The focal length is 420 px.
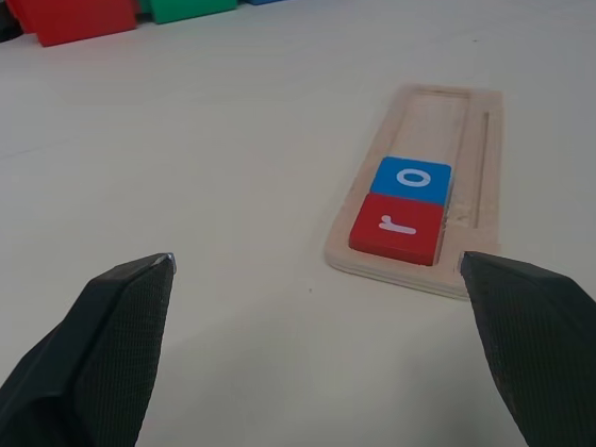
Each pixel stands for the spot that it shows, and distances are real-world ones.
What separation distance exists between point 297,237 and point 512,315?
10.4 centimetres

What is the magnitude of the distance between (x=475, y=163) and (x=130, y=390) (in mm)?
183

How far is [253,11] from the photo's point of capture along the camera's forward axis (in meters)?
0.483

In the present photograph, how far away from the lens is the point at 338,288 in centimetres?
15.4

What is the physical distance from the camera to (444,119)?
23.9 centimetres

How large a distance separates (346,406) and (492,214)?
0.105 meters

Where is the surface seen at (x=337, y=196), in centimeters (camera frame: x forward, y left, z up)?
(19.8, -1.8, 1.3)

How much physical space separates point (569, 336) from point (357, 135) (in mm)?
184

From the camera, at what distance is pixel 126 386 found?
71mm

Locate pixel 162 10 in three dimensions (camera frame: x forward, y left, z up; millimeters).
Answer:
(463, 151, 238)

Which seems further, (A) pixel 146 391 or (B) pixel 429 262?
(B) pixel 429 262

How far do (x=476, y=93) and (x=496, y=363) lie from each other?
0.715ft

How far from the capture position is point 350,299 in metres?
0.150

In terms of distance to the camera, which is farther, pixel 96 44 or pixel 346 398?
pixel 96 44

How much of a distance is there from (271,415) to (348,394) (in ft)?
0.073

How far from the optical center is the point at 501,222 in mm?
179

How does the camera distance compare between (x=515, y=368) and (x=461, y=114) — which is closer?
(x=515, y=368)

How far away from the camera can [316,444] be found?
0.344ft

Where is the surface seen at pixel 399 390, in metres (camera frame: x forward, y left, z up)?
(0.116, -0.028, -0.046)

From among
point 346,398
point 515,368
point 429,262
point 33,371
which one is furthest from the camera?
point 429,262

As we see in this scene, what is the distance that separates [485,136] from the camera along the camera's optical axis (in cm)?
22.3

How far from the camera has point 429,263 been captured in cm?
15.2

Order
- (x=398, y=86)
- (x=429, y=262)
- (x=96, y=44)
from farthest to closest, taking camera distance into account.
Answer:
(x=96, y=44), (x=398, y=86), (x=429, y=262)
